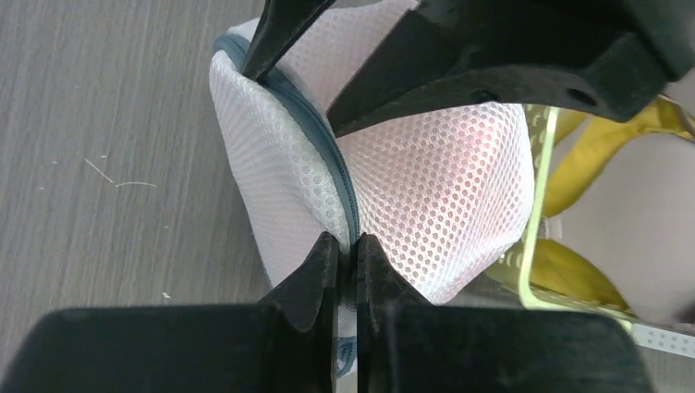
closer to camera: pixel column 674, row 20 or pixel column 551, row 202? Pixel column 674, row 20
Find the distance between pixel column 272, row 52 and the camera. 136 mm
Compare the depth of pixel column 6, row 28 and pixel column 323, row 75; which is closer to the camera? Pixel column 323, row 75
